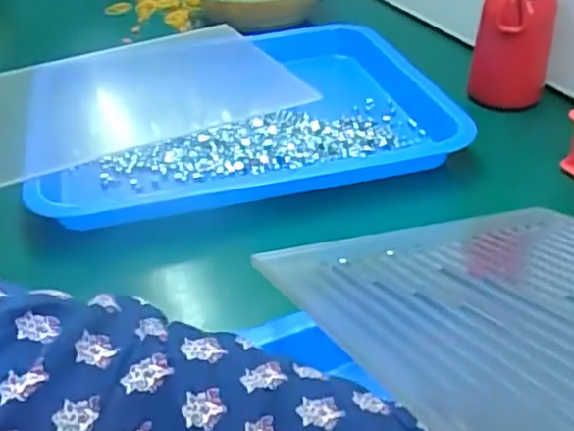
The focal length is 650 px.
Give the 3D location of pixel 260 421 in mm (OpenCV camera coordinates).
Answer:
(-10, 72, 231)

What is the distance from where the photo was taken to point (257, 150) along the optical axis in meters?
0.58

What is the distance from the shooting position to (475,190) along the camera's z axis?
1.971 feet

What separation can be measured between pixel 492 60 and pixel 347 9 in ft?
1.15

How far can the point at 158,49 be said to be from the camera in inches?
28.79

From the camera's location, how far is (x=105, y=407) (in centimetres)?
21.4

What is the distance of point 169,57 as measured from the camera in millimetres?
724

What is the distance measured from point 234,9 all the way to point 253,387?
0.65 metres

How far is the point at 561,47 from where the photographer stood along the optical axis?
2.091 feet

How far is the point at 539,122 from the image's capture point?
64.9cm

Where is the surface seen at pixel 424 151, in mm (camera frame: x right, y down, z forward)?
(112, -53, 537)

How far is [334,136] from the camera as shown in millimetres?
605

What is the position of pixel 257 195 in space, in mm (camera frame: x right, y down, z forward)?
(-25, -16, 525)

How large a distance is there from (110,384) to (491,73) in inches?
21.59

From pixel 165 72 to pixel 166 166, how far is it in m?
0.20

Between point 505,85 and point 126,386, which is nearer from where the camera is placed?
point 126,386

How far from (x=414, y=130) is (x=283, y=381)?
42.9 centimetres

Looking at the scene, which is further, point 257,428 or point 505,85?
point 505,85

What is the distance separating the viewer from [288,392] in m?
0.24

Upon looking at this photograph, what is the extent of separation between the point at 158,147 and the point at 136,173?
30 millimetres
